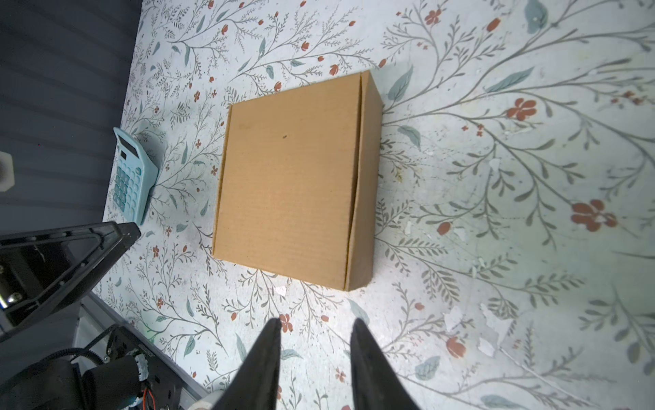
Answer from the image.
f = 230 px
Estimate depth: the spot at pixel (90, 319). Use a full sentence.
From where the picture was taken, the spot at pixel (90, 319) is about 0.483 metres away.

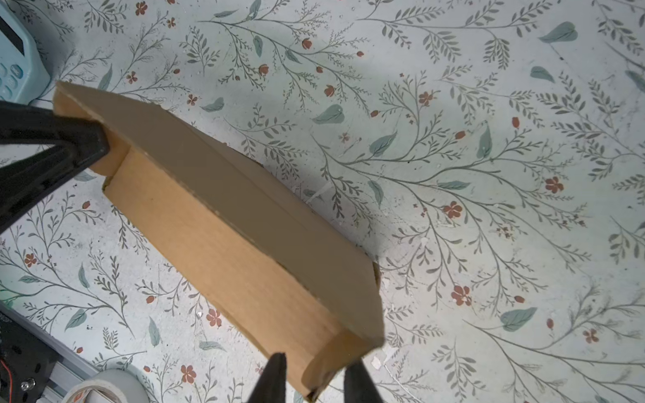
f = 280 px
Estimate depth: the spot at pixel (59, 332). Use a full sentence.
From where the picture was taken, the spot at pixel (59, 332) is about 0.317 metres away.

